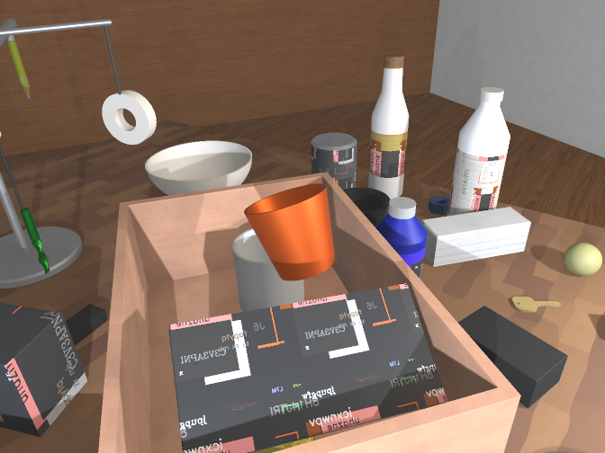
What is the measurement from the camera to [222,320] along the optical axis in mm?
340

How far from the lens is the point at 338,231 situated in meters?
0.584

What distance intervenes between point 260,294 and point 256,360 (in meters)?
0.195

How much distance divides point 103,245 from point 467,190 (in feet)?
1.779

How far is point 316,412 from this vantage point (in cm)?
32.2

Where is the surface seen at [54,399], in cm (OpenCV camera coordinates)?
(-22.9, 16.0, 43.5)

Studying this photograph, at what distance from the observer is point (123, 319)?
1.262 ft

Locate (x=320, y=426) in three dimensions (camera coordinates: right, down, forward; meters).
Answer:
(0.012, 0.136, 0.319)

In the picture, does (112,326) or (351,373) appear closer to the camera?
(351,373)

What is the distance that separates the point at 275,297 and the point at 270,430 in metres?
0.223

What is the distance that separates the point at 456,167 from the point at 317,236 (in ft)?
1.083

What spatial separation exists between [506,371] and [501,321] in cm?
5.9

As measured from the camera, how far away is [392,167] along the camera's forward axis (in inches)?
30.68

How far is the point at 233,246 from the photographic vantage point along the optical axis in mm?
532

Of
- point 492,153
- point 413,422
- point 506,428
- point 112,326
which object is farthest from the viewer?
point 492,153

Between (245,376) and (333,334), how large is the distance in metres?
0.071

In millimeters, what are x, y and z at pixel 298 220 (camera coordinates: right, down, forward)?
(-4, -5, 432)

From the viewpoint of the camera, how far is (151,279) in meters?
0.609

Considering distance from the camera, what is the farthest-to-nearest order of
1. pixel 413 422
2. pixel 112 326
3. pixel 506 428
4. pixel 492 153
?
pixel 492 153 > pixel 112 326 > pixel 506 428 > pixel 413 422

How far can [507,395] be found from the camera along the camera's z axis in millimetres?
304

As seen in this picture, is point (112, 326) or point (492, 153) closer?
point (112, 326)

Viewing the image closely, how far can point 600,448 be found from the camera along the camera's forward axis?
39.8 centimetres
